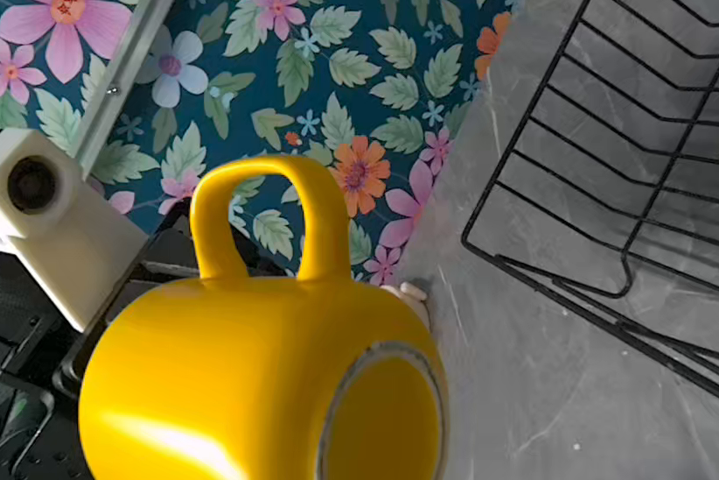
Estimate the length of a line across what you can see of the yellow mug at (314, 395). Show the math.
Real size ≈ 10.1 cm
Opposite edges: (152, 291), (439, 475)
Apparent size = √((439 - 152)² + (475 - 291)²) = 341 px
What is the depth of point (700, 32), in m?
0.494
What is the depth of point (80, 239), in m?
0.258
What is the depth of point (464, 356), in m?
0.581
